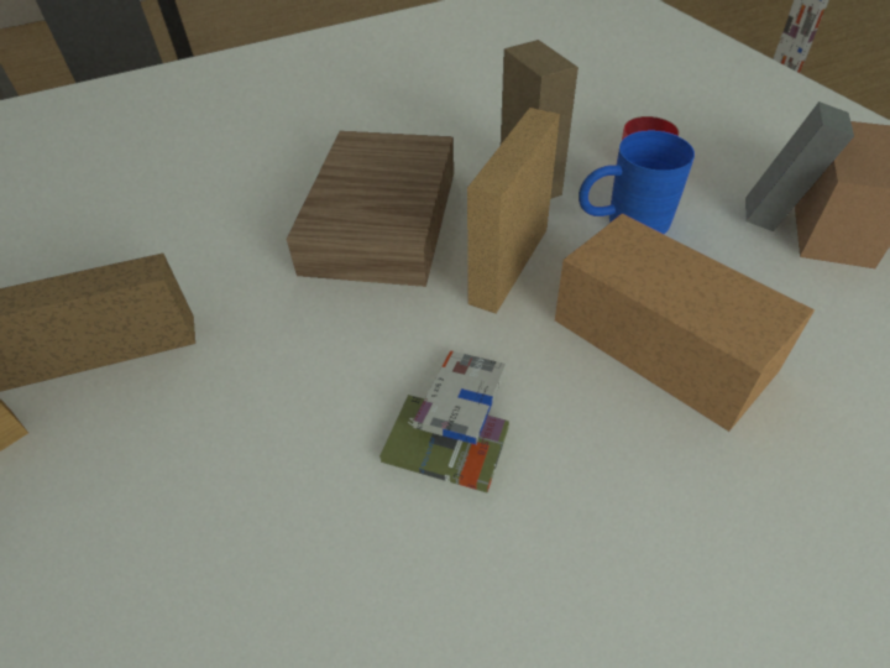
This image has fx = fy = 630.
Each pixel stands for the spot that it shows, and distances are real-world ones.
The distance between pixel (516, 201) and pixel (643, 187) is 15.2 centimetres.
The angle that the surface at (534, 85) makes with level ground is 89 deg.
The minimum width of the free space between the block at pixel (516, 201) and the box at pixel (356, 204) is 4.6 centimetres.
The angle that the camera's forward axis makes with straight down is 42 deg.
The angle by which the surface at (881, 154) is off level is 0 deg.
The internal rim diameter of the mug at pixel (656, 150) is 6.8 centimetres.
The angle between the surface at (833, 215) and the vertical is 0 deg.
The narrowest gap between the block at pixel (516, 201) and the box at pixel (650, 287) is 5.1 centimetres.
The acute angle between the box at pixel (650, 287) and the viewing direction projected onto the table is 43 deg.
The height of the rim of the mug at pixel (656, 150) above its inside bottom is 7.5 centimetres.
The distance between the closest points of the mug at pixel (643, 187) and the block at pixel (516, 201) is 2.7 centimetres.
